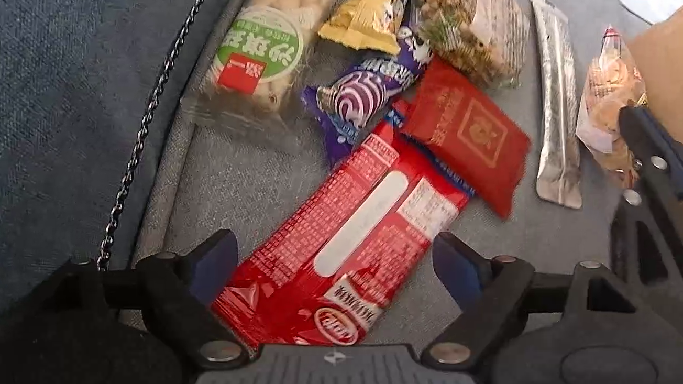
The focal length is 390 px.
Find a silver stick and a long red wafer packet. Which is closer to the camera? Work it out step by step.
Silver stick: pixel (556, 97), depth ≈ 23.3 cm
Long red wafer packet: pixel (349, 243), depth ≈ 16.8 cm
Comparison: 16.8 < 23.3
Answer: long red wafer packet
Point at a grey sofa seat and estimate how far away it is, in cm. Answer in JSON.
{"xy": [224, 171], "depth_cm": 17.7}
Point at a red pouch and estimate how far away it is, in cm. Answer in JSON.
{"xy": [470, 129], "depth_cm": 19.5}
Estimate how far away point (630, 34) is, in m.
0.29
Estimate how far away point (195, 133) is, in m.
0.18
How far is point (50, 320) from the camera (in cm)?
5.8
